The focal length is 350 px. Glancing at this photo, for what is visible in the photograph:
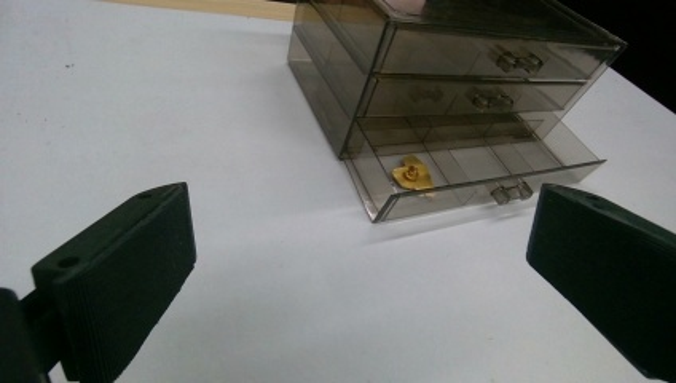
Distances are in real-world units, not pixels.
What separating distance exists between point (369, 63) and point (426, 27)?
37 millimetres

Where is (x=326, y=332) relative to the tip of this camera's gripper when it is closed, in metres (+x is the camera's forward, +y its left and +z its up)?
(0.059, 0.016, -0.068)

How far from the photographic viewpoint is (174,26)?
12.43 inches

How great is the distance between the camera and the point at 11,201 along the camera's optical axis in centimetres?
17.2

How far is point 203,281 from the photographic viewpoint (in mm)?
171

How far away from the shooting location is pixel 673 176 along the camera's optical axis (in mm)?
380

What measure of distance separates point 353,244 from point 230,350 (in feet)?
0.29

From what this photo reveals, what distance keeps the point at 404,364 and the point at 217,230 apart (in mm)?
120

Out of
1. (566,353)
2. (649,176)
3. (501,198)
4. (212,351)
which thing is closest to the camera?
(212,351)

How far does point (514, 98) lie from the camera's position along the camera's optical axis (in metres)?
0.28

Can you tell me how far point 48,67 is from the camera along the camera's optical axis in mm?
239

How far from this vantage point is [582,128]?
39.9cm

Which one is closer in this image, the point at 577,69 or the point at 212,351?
the point at 212,351

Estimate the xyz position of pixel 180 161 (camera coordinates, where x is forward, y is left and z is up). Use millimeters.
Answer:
(216, 98, 19)

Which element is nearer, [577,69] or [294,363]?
[294,363]

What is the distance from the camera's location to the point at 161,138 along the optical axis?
224mm

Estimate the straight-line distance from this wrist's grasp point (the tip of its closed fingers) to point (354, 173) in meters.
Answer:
0.13

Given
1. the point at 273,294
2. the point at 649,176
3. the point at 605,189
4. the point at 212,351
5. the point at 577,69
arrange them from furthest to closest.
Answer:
the point at 649,176 > the point at 605,189 > the point at 577,69 > the point at 273,294 > the point at 212,351

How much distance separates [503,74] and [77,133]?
28.4 centimetres

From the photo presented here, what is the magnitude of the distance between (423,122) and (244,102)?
0.14 metres

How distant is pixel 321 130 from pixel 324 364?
170 millimetres

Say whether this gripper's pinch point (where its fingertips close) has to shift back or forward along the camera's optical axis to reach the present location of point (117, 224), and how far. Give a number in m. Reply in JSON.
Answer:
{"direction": "back", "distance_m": 0.045}

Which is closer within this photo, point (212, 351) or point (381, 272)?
point (212, 351)

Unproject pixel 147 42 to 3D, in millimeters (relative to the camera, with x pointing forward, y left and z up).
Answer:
(289, 160, 126)

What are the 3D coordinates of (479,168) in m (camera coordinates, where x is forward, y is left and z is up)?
(0.292, -0.119, 0.020)

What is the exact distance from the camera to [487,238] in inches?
9.56

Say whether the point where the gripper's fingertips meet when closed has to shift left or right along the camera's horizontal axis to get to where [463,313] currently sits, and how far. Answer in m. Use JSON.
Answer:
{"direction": "right", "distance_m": 0.062}
